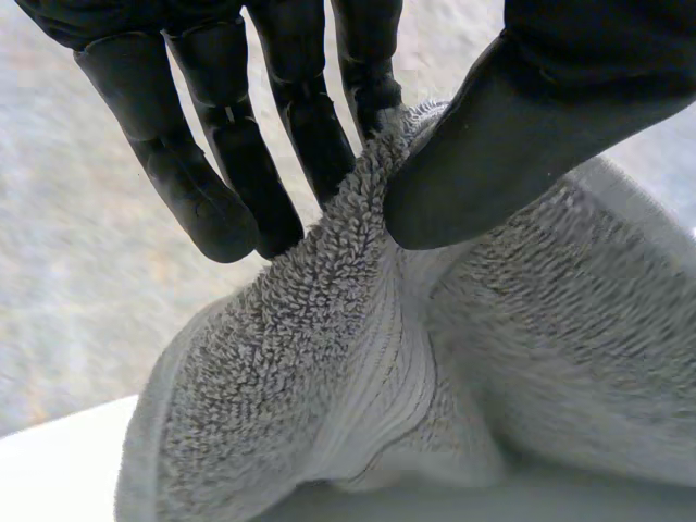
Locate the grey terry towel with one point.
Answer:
[358,370]

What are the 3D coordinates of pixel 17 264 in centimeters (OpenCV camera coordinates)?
(-37.8, 0.0, 48.3)

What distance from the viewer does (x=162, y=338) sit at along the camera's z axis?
21.31 inches

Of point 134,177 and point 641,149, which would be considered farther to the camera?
point 641,149

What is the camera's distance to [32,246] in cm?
48.7

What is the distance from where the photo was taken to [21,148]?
1.565 feet

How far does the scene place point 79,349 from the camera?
1.671ft

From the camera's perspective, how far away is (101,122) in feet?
1.65

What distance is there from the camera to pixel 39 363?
49.6 centimetres

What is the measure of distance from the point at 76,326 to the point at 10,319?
6.6cm

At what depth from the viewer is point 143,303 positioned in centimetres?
53.2

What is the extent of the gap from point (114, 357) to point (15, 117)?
296 millimetres

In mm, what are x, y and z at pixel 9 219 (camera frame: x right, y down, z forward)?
(-384, -51, 477)

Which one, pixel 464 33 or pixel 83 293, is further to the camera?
pixel 464 33

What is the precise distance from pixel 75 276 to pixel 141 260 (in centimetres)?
7.5

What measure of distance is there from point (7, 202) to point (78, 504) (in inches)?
13.33

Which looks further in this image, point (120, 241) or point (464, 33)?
point (464, 33)

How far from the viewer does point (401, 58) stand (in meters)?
0.64
